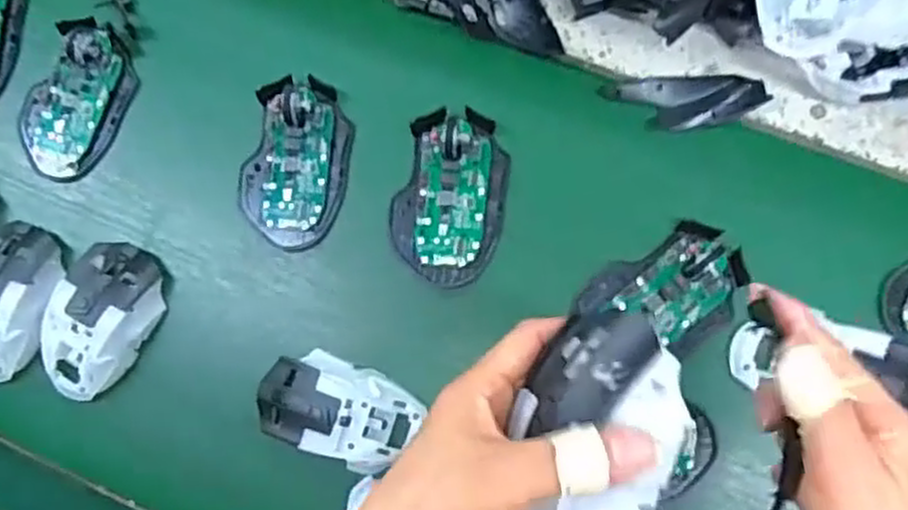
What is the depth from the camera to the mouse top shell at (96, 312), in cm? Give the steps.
Edge pixels: (144, 249), (56, 390)
Physical size across the view ≈ 11.9 cm
Apparent size = √((144 - 56)² + (390 - 249)²) = 166 px
Focal length ≈ 790 px
Depth = focal length · physical size / apparent size = 790 · 11.9 / 166 = 56.6 cm
